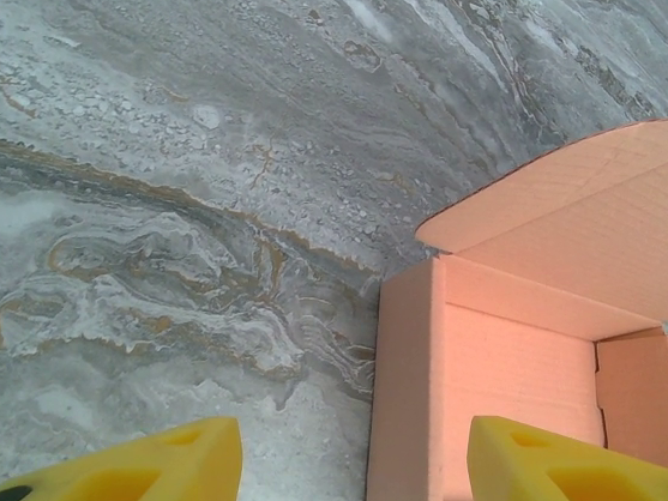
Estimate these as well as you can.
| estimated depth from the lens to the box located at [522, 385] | 22.7cm. |
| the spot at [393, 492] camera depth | 15.8cm. |
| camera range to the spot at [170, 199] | 17.4cm. |
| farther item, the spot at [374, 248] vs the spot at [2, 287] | The spot at [374, 248]. |
